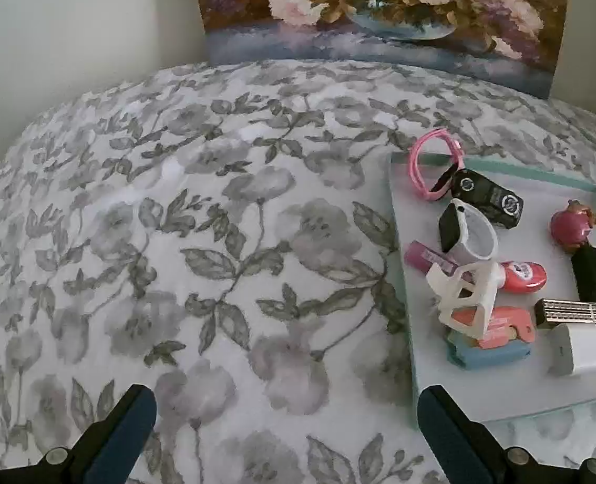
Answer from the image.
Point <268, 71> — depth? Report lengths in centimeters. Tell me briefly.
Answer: Roughly 45 centimeters.
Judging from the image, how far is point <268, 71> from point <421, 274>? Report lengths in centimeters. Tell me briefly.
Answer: approx 38 centimeters
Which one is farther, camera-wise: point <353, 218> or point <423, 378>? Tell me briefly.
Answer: Looks like point <353, 218>.
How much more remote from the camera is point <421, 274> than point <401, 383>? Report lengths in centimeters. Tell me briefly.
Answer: Point <421, 274> is 4 centimeters farther back.
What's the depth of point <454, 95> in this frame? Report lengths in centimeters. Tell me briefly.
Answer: 39 centimeters or so.
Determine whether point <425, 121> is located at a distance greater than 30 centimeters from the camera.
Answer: Yep.
